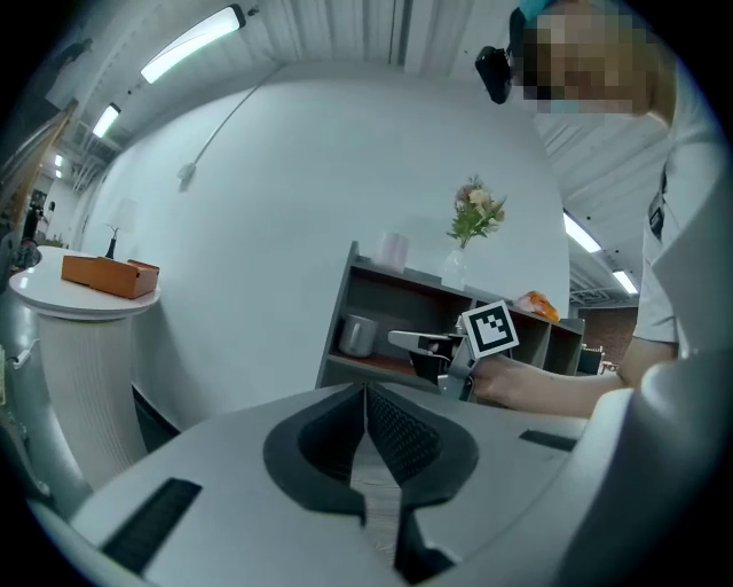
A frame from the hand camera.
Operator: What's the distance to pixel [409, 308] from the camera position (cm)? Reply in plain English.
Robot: From the viewpoint of this photo, pixel [409, 308] is 50.6cm away.
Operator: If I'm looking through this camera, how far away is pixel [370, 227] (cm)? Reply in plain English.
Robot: Along the camera's viewing axis, pixel [370, 227] is 54.9cm out.
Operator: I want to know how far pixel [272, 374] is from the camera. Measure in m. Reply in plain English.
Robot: From where the picture was taken, pixel [272, 374] is about 0.504m away.
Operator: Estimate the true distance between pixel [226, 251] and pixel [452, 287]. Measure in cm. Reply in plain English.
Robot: Taking depth into account, pixel [226, 251] and pixel [452, 287] are 80.1cm apart.
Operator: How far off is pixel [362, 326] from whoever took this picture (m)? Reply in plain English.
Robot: The camera sees pixel [362, 326] at a depth of 0.408m.
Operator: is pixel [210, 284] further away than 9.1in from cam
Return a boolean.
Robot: true
